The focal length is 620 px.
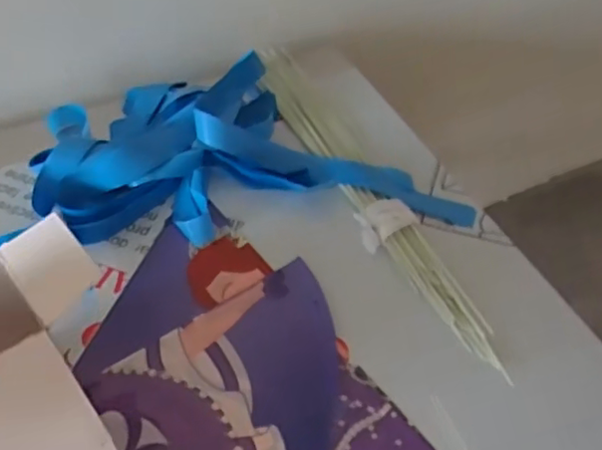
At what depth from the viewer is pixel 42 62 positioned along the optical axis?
621mm

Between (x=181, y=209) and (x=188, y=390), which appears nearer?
(x=188, y=390)

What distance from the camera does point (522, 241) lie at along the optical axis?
1.287 m

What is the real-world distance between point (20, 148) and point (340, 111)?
32.9 cm

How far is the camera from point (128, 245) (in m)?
0.541

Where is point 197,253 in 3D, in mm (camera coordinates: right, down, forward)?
(-88, 24, 534)

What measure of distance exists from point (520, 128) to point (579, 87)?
142mm

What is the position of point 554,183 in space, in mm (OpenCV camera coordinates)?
(522, -85, 1285)

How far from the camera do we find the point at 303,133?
635 mm

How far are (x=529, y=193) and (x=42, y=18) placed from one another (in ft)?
3.282

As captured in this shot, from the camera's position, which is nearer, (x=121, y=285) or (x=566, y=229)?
(x=121, y=285)

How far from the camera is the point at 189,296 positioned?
0.504 metres

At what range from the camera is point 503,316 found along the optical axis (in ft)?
1.549

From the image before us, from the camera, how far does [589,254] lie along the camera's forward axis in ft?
4.242

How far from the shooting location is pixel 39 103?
2.064ft

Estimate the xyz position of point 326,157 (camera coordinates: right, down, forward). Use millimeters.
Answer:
(24, -65, 601)

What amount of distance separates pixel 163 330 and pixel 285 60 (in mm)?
373

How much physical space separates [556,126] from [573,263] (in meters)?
0.285

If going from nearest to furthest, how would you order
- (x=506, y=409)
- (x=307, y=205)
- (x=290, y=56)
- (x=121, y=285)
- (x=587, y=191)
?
(x=506, y=409)
(x=121, y=285)
(x=307, y=205)
(x=290, y=56)
(x=587, y=191)

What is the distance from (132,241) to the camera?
0.544 m

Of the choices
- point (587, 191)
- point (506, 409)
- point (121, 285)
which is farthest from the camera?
point (587, 191)

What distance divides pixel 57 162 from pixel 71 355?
0.595 ft
